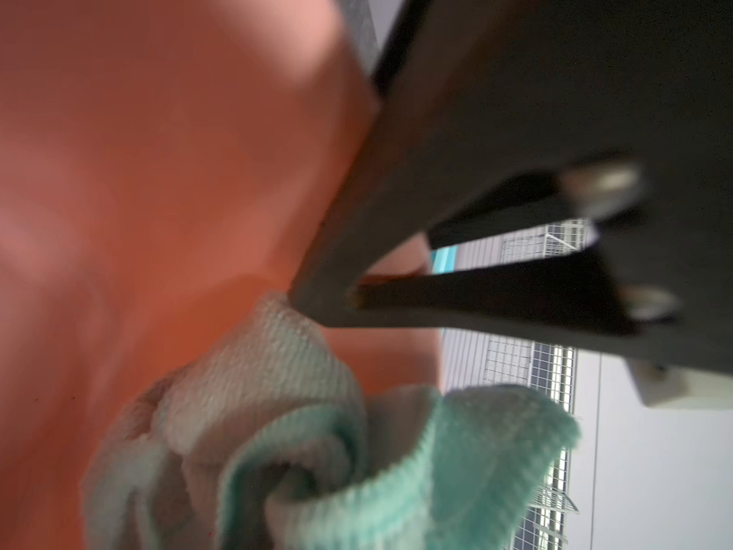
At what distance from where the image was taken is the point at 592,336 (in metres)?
0.059

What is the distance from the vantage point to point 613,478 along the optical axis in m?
0.522

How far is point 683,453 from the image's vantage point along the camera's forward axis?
512 millimetres

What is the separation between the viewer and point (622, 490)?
0.516 m

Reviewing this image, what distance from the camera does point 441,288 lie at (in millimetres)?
72

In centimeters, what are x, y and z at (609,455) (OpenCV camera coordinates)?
(38.2, 26.7, 53.1)

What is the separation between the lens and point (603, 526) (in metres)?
0.508

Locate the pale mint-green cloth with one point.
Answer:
(281, 452)

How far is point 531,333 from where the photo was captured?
0.064 m

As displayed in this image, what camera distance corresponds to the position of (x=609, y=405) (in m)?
0.550

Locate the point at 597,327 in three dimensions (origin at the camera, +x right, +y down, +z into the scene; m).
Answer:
(0.041, 0.009, 0.059)
